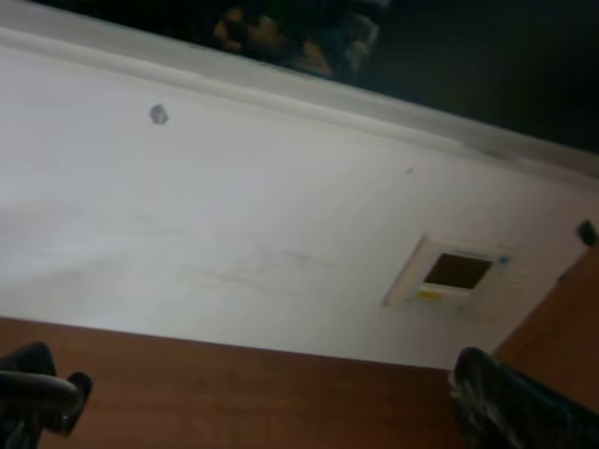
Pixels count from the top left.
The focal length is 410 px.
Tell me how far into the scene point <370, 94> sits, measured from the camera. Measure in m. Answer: about 0.456 m
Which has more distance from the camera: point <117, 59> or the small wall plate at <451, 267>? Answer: the small wall plate at <451, 267>
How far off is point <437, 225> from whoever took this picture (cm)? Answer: about 52.0 cm
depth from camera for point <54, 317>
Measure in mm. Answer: about 522 mm
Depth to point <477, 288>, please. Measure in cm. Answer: about 58.3 cm
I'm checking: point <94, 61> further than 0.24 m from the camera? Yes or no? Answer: yes
